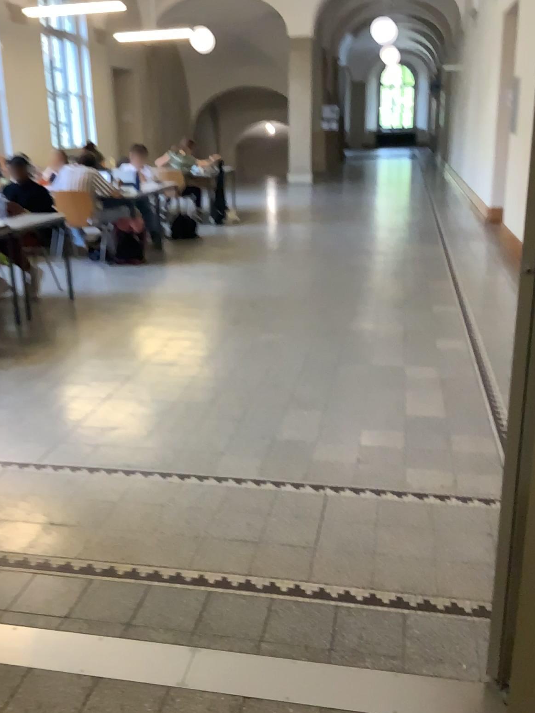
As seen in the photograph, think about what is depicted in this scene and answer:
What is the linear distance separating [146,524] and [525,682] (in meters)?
1.47

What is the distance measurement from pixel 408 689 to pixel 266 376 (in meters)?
2.51

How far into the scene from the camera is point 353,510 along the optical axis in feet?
9.41

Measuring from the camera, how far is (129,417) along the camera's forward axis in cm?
377

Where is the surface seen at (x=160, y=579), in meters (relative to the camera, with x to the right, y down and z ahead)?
(-0.36, 0.74, 2.43)

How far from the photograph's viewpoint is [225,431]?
360 cm

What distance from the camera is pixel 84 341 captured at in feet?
16.1

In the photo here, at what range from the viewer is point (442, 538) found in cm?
265

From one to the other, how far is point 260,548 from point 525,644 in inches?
41.9

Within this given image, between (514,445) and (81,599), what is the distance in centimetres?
144

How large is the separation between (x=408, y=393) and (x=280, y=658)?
219 cm

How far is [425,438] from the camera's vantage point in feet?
11.5

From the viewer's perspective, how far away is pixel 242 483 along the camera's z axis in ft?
10.2

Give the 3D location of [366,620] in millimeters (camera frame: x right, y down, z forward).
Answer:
(296, 790, 2212)

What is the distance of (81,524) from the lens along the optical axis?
9.08 ft

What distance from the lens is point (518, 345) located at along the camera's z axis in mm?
1634

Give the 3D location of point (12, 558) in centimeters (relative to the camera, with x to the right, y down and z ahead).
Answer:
(-89, 70, 253)
